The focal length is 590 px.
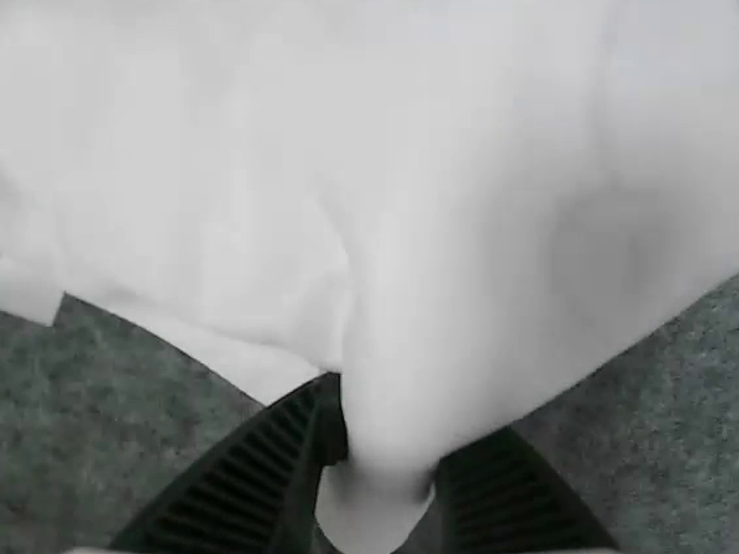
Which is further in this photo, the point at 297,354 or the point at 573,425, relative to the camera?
the point at 573,425

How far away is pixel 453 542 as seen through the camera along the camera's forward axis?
0.272 feet

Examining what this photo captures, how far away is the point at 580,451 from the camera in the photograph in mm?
191

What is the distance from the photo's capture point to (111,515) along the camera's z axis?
7.32 inches

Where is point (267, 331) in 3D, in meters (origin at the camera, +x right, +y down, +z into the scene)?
(-0.025, 0.013, 0.147)

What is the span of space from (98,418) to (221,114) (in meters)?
0.10

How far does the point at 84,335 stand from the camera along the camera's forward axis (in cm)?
15.9

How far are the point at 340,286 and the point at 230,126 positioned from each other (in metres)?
0.04

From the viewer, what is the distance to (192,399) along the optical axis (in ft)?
0.56

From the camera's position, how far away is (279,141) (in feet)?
0.44

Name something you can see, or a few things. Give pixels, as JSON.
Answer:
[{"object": "white shirt", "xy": [362, 157]}]

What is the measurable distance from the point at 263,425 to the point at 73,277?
2.87 inches

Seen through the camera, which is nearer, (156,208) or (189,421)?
(156,208)

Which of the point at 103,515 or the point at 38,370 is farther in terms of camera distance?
the point at 103,515

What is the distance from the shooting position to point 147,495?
7.28 inches

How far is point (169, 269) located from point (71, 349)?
4.3 cm

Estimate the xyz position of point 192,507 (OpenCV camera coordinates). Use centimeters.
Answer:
(-2.5, 3.3, 8.7)

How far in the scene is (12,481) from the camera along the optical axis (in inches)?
6.94
